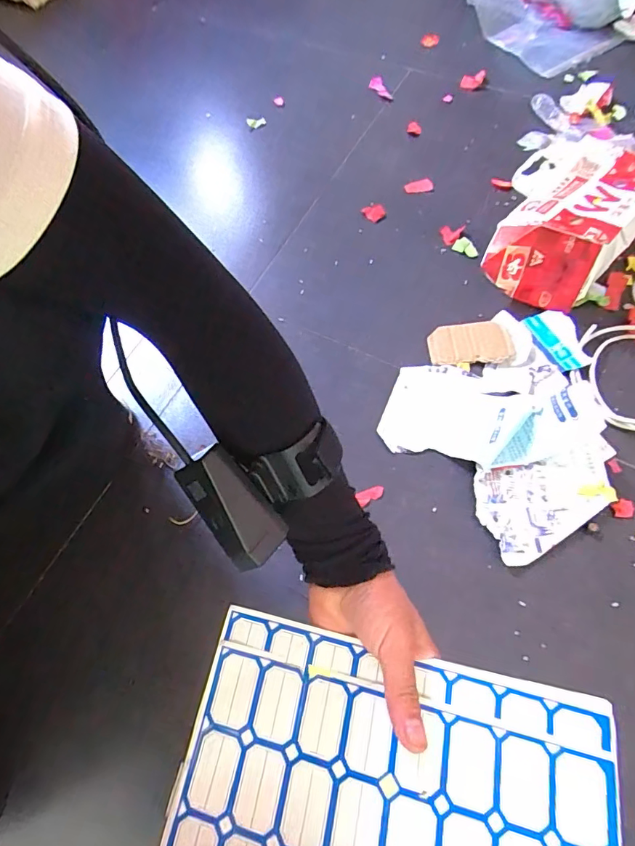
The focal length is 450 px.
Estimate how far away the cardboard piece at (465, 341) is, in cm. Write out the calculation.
Edges: (426, 346), (513, 343)
Real size ≈ 11.1 cm
Size in the image = √((513 − 426)² + (346 − 343)²) = 87 px
Distance = focal length × real size ÷ size in the image = 450 × 11.1 ÷ 87 = 57.4 cm
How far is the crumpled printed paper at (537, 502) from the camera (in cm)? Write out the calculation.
Edges: (479, 522), (614, 488)
Real size ≈ 14.6 cm
Size in the image = √((614 − 479)² + (522 − 488)²) = 139 px
Distance = focal length × real size ÷ size in the image = 450 × 14.6 ÷ 139 = 47.3 cm
